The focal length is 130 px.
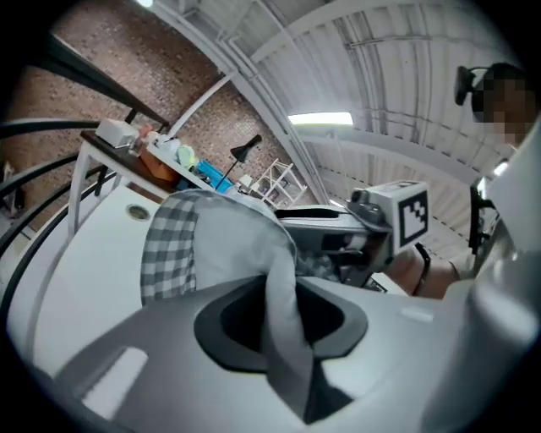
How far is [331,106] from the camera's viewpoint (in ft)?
5.747

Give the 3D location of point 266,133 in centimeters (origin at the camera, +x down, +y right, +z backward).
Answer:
(-192.5, -17.4, -277.3)

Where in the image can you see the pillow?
(228, 245)

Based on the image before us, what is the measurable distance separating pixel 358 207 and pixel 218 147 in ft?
9.503

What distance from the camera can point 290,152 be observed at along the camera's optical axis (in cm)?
336.2

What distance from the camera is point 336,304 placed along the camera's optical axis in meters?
0.057

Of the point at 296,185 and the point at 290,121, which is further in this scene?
the point at 296,185

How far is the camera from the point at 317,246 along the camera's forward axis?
12.3cm

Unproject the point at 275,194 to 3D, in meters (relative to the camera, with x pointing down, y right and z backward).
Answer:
(-0.572, 0.036, -3.756)

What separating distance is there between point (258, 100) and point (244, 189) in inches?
82.76

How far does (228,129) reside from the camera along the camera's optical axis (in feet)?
7.533

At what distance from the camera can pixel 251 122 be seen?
8.077 feet

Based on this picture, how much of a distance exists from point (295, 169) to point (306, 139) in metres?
1.204

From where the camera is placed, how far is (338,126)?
2082mm

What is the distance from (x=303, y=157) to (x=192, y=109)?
2903 millimetres

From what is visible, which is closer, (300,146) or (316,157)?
(300,146)

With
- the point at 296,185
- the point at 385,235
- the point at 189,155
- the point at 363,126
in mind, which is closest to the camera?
the point at 385,235

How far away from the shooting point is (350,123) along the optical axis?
126.3 centimetres
